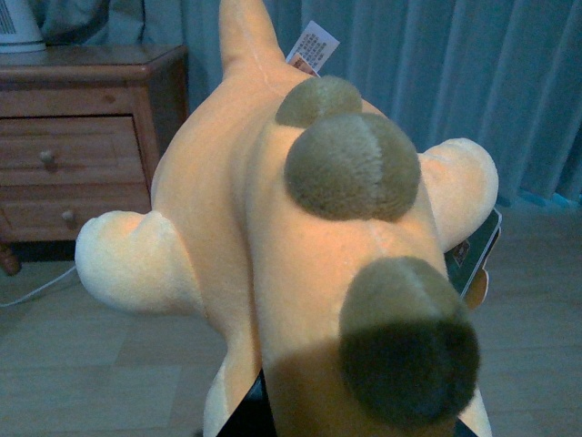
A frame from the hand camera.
Query: Which is the more faraway one, the spot at pixel [277, 178] or the spot at pixel [380, 361]?
Result: spot at pixel [277, 178]
Query: When you look at this picture and think about how far things are from the camera, which would you say is nearer, the spot at pixel [12, 262] or the spot at pixel [120, 390]?
Result: spot at pixel [120, 390]
Query: Work out how far the spot at pixel [66, 371] is from the camera's viewpoint. Measure in cm. Number only.
Result: 70.6
